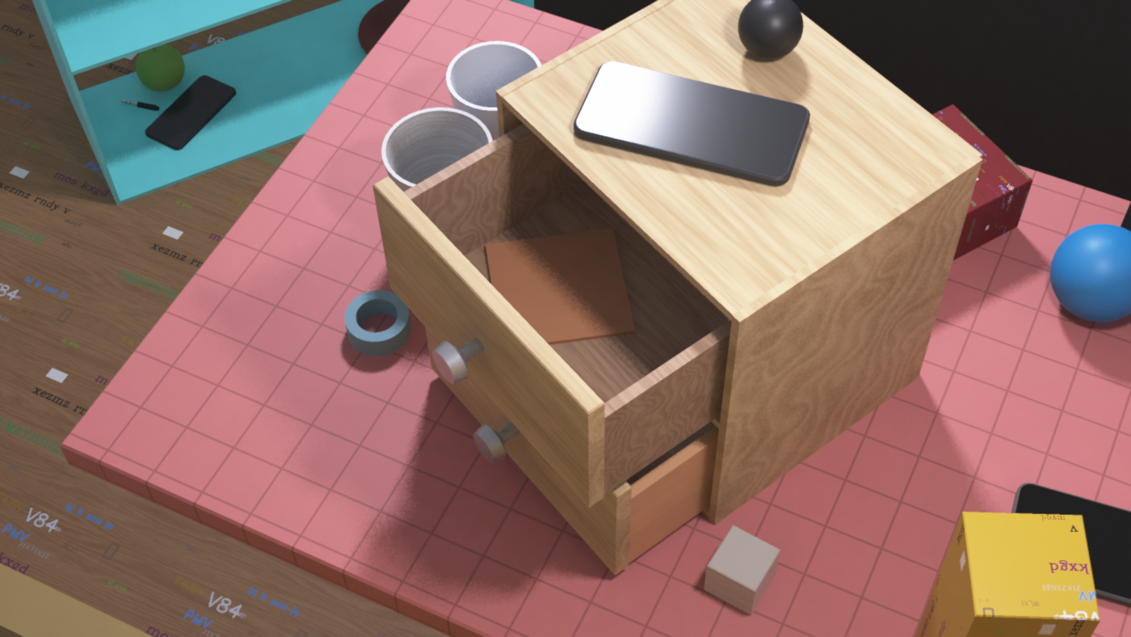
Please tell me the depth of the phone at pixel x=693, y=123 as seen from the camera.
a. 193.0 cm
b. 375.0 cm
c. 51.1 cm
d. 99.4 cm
d
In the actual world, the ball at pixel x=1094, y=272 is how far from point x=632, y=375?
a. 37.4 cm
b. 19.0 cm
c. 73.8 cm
a
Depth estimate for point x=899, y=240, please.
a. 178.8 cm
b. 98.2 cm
b
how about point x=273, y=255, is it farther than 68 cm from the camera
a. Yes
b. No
a
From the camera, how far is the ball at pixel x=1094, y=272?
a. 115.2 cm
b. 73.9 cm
a
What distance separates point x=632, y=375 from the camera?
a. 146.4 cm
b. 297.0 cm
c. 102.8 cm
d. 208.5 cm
c
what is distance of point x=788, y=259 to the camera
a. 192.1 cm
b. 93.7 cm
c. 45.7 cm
b
